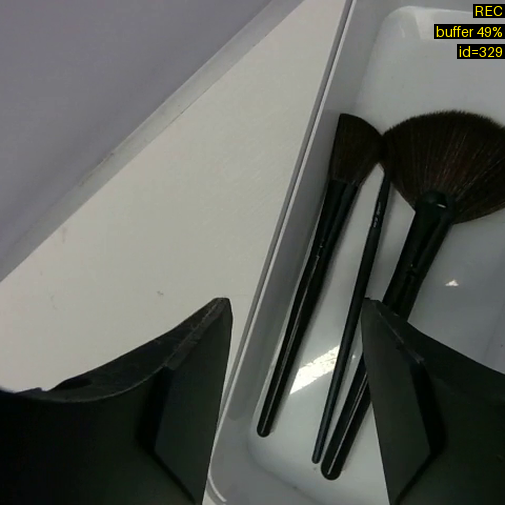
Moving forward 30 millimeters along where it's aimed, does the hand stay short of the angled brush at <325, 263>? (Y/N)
Y

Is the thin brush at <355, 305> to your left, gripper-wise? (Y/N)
N

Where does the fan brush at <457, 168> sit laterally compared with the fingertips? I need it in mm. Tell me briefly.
Best guess: 73 millimeters to the right.

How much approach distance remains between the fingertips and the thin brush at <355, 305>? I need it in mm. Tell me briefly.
Estimated 34 millimeters.

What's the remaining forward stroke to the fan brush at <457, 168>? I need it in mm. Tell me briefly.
Around 69 millimeters to go.

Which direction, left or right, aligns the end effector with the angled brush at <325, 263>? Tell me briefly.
Right!

